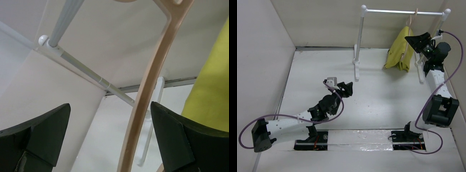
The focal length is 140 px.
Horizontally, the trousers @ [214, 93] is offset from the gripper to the right.
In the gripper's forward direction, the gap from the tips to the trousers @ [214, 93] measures 3 cm.
